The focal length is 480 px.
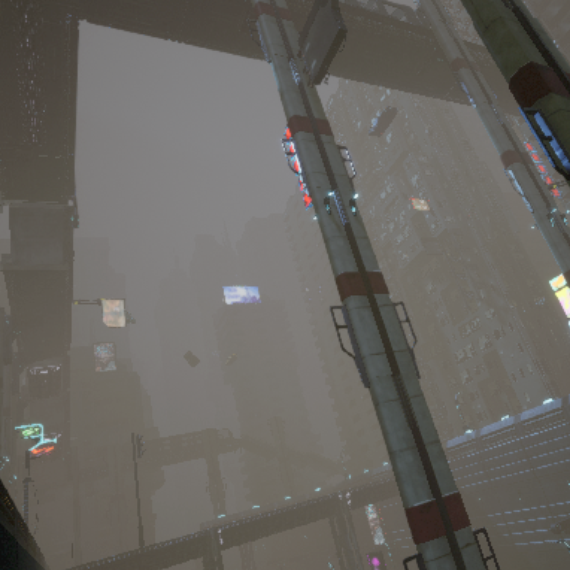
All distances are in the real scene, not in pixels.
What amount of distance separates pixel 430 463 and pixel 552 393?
50666 mm

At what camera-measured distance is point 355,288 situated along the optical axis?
19.4 m

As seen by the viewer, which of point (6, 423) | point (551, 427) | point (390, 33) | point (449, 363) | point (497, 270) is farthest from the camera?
point (449, 363)

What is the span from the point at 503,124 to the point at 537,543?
3812cm

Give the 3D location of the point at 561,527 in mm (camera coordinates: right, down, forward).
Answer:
(22859, 19820, 37625)

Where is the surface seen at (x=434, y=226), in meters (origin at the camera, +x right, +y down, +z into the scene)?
(23.08, -9.07, 70.20)

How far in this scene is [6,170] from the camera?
40687 mm

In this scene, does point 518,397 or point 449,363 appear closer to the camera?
point 518,397

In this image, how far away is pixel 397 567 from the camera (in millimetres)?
63452

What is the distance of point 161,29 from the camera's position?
3206 cm

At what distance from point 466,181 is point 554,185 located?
49.2 meters

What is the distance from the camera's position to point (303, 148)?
2262 centimetres

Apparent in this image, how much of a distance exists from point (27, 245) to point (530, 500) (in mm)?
53148

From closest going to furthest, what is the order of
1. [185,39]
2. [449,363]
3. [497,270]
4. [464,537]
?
[464,537]
[185,39]
[497,270]
[449,363]

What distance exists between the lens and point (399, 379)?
58.9ft

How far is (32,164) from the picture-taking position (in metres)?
40.6

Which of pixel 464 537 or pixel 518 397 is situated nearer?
pixel 464 537

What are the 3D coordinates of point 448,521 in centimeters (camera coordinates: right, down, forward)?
(558, 792, 1580)

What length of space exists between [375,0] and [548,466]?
42798 mm

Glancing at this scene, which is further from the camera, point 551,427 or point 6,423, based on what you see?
point 6,423

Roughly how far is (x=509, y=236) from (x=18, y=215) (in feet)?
208

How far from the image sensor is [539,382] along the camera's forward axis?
57870mm

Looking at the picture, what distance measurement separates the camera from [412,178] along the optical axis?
74.6m
